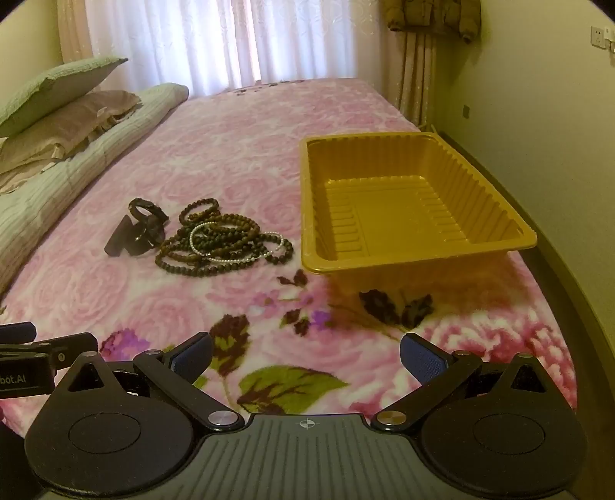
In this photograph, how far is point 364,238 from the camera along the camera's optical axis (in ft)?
1.04

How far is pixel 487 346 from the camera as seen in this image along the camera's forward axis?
0.682 feet

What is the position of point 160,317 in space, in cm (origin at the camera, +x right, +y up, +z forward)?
(-14.9, -5.3, 26.3)

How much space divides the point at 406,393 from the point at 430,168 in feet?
1.07

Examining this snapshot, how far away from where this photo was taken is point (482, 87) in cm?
126.7

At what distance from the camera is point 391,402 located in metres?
0.19

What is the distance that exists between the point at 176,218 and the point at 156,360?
0.37 metres

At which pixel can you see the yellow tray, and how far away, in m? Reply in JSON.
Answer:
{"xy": [419, 200], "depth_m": 0.363}

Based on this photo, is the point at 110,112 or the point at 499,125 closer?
the point at 110,112

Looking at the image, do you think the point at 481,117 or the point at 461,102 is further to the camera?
the point at 461,102

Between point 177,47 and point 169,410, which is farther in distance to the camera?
point 177,47

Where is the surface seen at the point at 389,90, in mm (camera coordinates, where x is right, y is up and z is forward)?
(573, 1215, 1677)

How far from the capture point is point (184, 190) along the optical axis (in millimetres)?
459

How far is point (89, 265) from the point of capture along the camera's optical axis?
0.34m

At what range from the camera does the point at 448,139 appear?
1.82 m

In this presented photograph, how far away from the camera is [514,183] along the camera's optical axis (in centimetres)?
121.5

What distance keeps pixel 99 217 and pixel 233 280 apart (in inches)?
14.28

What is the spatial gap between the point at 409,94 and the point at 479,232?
1.85 meters
